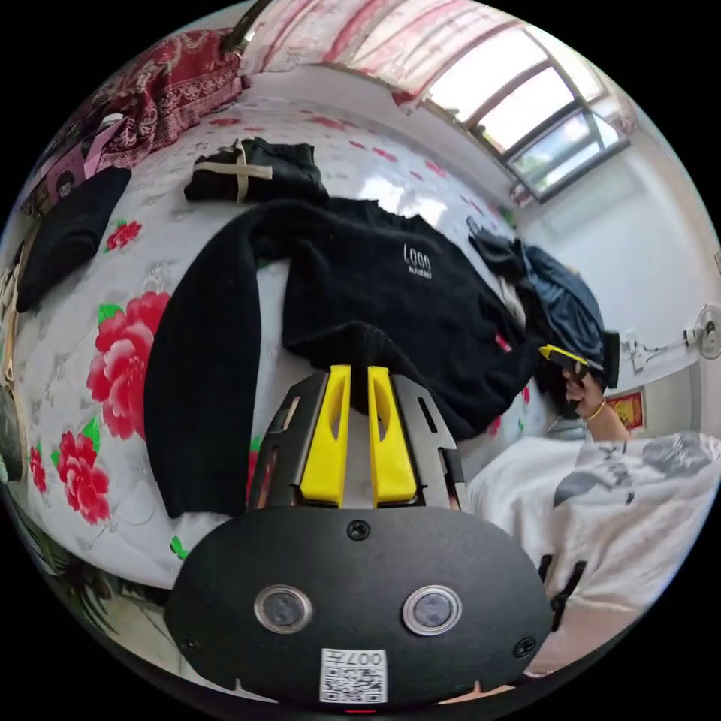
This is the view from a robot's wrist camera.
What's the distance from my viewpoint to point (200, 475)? It's about 6.2 inches away.
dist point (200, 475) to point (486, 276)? I'd say 33.1 inches.
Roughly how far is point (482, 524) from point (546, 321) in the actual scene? Around 32.6 inches.
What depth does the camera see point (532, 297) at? About 23.8 inches from the camera.
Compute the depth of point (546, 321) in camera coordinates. I'd say 22.3 inches.
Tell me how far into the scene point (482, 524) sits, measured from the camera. I'd say 1.8 inches.
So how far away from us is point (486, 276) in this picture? Approximately 23.9 inches.
